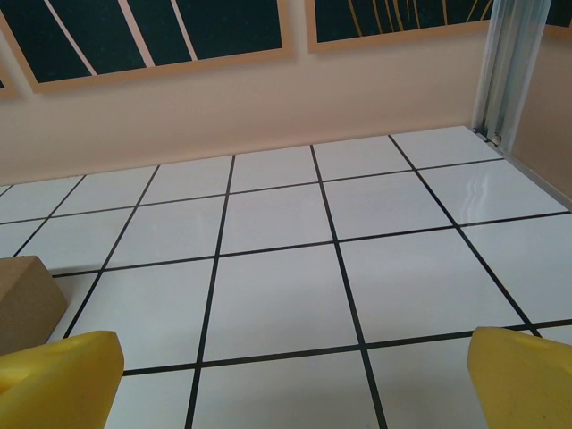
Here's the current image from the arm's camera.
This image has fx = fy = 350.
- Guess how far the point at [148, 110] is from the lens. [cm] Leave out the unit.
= 45.9
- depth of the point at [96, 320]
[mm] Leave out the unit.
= 253
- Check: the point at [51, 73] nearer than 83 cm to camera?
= Yes
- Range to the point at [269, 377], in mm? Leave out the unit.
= 201
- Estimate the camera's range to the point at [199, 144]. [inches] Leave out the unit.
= 19.1
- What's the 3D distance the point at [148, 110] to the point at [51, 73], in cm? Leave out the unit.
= 11.9
